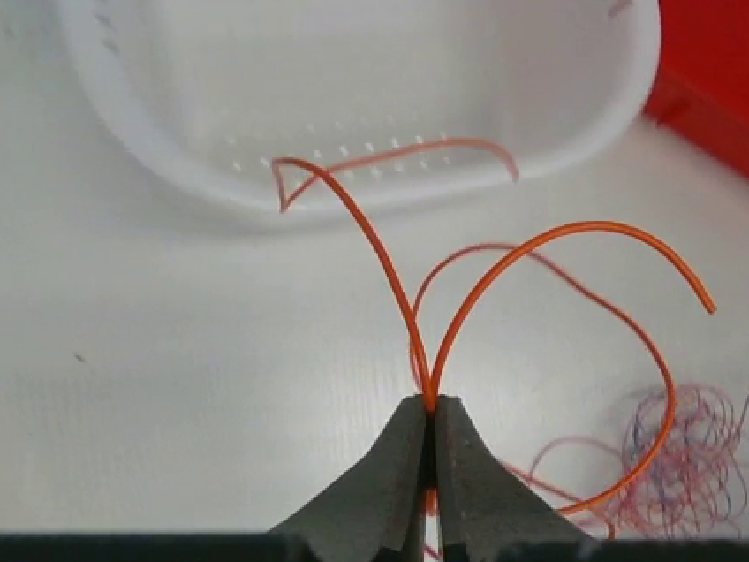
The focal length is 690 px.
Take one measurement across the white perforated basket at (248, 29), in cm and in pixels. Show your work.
True span: about 28.5 cm
Edge pixels: (73, 57), (656, 57)
Span in pixels = 656 - 73 = 583 px
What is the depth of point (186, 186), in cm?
29.3
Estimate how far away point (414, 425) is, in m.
0.122
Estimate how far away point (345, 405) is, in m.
0.452
